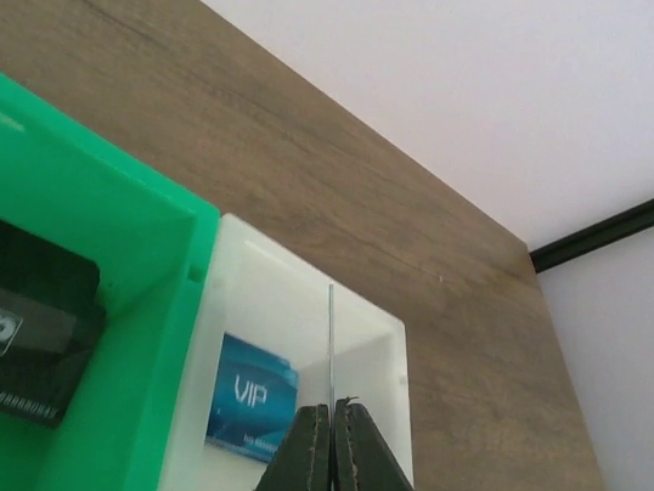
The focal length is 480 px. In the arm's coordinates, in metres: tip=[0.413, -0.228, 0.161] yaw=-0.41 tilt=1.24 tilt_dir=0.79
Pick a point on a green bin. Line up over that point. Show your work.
Green bin: pixel (21, 484)
Where the gripper would land: (157, 486)
Error right in the picture ~ -0.014 m
Error up in the picture ~ 0.009 m
Picture right, in the arm's axes = (cos(yaw), sin(yaw)) = (cos(-0.41), sin(-0.41)) = (0.917, -0.399)
Picture up, in the arm's axes = (-sin(yaw), cos(yaw)) = (0.399, 0.917)
Move = error right * picture right + error up * picture up = -0.014 * (0.917, -0.399) + 0.009 * (0.399, 0.917) = (-0.009, 0.014) m
New position = tip + move = (0.413, -0.228) + (-0.009, 0.014) = (0.404, -0.214) m
Distance to move = sqrt((-0.009)**2 + 0.014**2) = 0.017 m
Lined up already (within 0.02 m)? 0.017 < 0.02, so yes
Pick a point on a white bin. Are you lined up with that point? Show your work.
White bin: pixel (266, 298)
Where the gripper would land: (157, 486)
Error right in the picture ~ 0.048 m
Error up in the picture ~ 0.094 m
Picture right, in the arm's axes = (cos(yaw), sin(yaw)) = (cos(-0.41), sin(-0.41)) = (0.917, -0.399)
Picture up, in the arm's axes = (-sin(yaw), cos(yaw)) = (0.399, 0.917)
Move = error right * picture right + error up * picture up = 0.048 * (0.917, -0.399) + 0.094 * (0.399, 0.917) = (0.082, 0.067) m
New position = tip + move = (0.413, -0.228) + (0.082, 0.067) = (0.495, -0.161) m
Distance to move = sqrt(0.082**2 + 0.067**2) = 0.106 m
Lined up (within 0.02 m)? 0.106 >= 0.02, so no
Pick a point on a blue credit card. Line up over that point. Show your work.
Blue credit card: pixel (255, 390)
Where the gripper would land: (157, 486)
Error right in the picture ~ 0.077 m
Error up in the picture ~ 0.067 m
Picture right, in the arm's axes = (cos(yaw), sin(yaw)) = (cos(-0.41), sin(-0.41)) = (0.917, -0.399)
Picture up, in the arm's axes = (-sin(yaw), cos(yaw)) = (0.399, 0.917)
Move = error right * picture right + error up * picture up = 0.077 * (0.917, -0.399) + 0.067 * (0.399, 0.917) = (0.097, 0.031) m
New position = tip + move = (0.413, -0.228) + (0.097, 0.031) = (0.510, -0.197) m
Distance to move = sqrt(0.097**2 + 0.031**2) = 0.102 m
Lined up already (within 0.02 m)? 0.102 >= 0.02, so no
